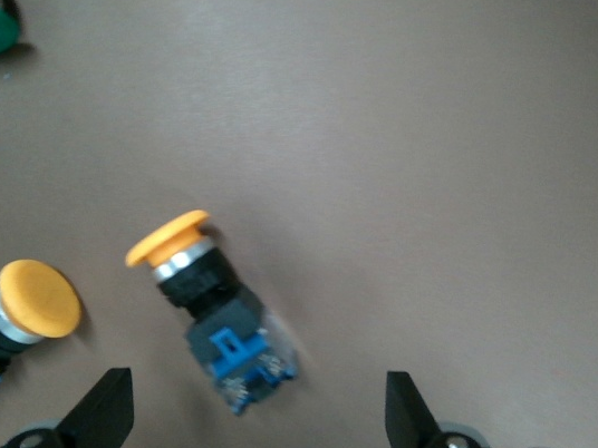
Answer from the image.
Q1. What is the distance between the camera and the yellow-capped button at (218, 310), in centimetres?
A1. 16.6 cm.

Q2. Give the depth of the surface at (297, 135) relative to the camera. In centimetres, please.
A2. 20.2 cm.

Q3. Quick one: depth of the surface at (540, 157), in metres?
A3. 0.202 m.

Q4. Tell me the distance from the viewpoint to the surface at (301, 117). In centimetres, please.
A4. 20.2 cm.

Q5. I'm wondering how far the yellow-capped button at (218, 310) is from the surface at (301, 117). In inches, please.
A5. 3.8 in.

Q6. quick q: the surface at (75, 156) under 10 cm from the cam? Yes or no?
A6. No.

